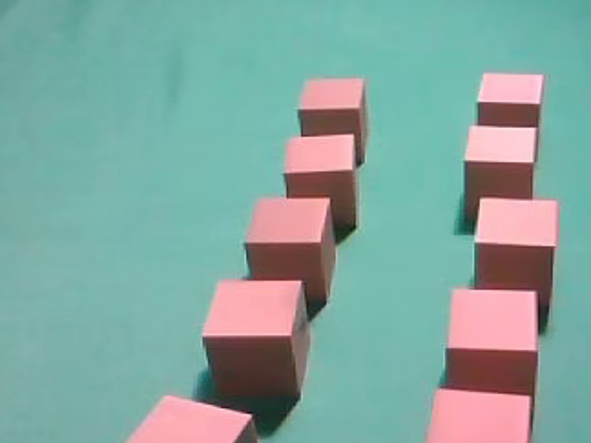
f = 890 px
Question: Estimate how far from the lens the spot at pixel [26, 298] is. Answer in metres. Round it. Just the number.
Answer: 0.37

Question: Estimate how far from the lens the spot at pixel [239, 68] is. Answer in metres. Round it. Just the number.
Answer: 0.54

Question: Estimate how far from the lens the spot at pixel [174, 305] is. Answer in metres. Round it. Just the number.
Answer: 0.36

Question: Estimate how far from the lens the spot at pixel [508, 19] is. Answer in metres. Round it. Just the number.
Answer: 0.57

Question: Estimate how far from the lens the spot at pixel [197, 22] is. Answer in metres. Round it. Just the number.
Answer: 0.60

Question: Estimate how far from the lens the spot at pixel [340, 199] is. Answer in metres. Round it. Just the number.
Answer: 0.39

